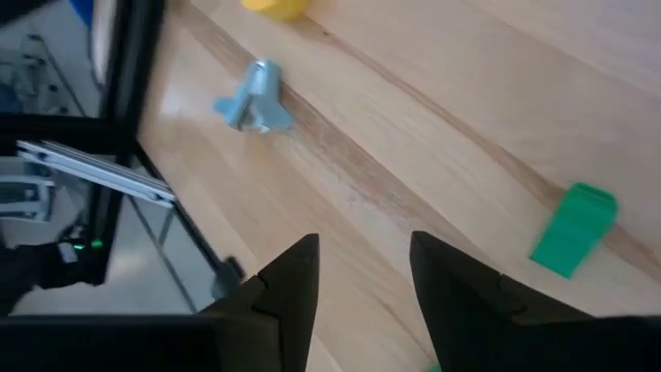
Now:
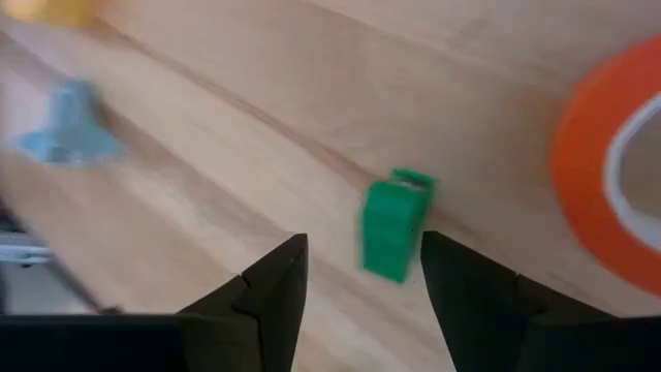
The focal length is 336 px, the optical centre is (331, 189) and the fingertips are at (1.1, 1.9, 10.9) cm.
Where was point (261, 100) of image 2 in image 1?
[453, 105]
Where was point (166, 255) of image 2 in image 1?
[305, 220]
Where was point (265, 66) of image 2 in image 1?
[467, 78]
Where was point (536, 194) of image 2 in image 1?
out of view
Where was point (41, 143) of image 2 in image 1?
[232, 109]
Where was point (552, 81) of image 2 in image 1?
out of view
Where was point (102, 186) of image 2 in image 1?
[260, 150]
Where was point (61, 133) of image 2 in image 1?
[250, 103]
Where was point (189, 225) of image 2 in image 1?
[340, 198]
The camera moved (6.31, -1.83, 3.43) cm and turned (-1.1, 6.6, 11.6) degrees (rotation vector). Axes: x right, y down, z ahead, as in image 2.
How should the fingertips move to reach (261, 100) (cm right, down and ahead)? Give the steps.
Same point in image 1: (453, 105)
Lens distortion: small
Corrected for the turn = (453, 105) rotated by (1.1, -6.6, -11.6) degrees = (392, 82)
Shift in x = 392 - 261 = 131 px
Pixels from centre = 392 - 331 = 61 px
Depth = (focal length * move right - pixels from centre * move ahead) / shift = (336 * 6.31 - 61 * 3.43) / 131 = (2120.16 - 209.23) / 131 = 1910.93 / 131 = 14.6 cm
Right of the camera = (x - centre x) * depth / focal length = (261 - 331) * 14.6 / 336 = -3.0 cm
Down from the camera = (y - centre y) * depth / focal length = (100 - 189) * 14.6 / 336 = -3.9 cm
Offset = (right, down, depth) - fingertips = (-3.0, -3.9, 14.6) - (1.1, 1.9, 10.9) = (-4.1, -5.8, 3.7) cm
Between the fingers? no
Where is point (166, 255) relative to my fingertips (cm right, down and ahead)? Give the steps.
Same point in image 1: (305, 220)
Lens distortion: small
Corrected for the turn = (305, 220) rotated by (1.1, -6.6, -11.6) degrees = (272, 223)
Shift in x = 272 - 166 = 106 px
Pixels from centre = 272 - 331 = -59 px
Depth = (focal length * move right - pixels from centre * move ahead) / shift = (336 * 6.31 - (-59) * 3.43) / 106 = (2120.16 - (-202.37)) / 106 = 2322.53 / 106 = 21.9 cm
Right of the camera = (x - centre x) * depth / focal length = (166 - 331) * 21.9 / 336 = -10.8 cm
Down from the camera = (y - centre y) * depth / focal length = (255 - 189) * 21.9 / 336 = 4.3 cm
Offset = (right, down, depth) - fingertips = (-10.8, 4.3, 21.9) - (1.1, 1.9, 10.9) = (-11.9, 2.4, 11.0) cm
Between the fingers? no
